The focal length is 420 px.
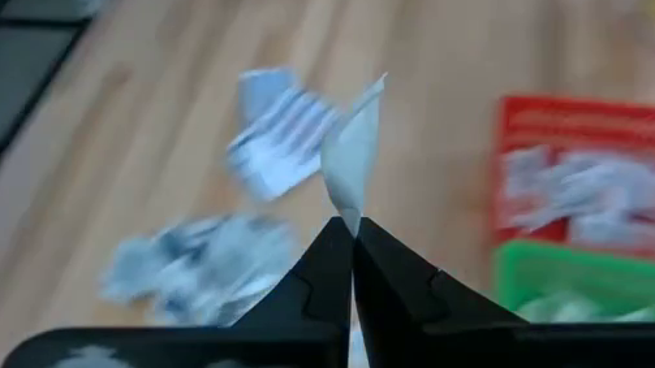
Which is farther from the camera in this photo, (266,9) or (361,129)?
(266,9)

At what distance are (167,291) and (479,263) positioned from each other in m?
0.233

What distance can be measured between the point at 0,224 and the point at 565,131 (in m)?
0.510

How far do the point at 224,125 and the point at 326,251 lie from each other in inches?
13.69

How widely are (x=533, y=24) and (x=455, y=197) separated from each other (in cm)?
20.9

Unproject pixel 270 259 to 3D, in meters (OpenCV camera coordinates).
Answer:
(-0.044, 0.057, 0.322)

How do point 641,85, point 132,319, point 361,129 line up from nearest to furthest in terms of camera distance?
point 361,129
point 132,319
point 641,85

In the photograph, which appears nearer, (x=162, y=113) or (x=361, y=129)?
(x=361, y=129)

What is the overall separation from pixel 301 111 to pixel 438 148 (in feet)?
0.417

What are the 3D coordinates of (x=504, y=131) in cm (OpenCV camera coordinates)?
(13.6, -4.0, 32.6)

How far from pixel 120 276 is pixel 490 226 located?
0.991 ft

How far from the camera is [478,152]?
0.360m

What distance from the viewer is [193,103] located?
43.2 centimetres

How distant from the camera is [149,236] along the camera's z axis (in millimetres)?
369

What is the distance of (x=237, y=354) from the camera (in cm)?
3.5

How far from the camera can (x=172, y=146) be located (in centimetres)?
41.1

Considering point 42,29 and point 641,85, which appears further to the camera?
point 42,29

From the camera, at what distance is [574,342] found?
0.118ft

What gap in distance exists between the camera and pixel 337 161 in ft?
0.379

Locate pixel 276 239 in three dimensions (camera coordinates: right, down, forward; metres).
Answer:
(-0.041, 0.045, 0.343)

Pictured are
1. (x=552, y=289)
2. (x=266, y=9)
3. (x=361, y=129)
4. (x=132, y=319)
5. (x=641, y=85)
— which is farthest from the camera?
(x=266, y=9)

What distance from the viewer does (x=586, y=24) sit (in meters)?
0.408

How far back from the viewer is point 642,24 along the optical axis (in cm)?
39.7
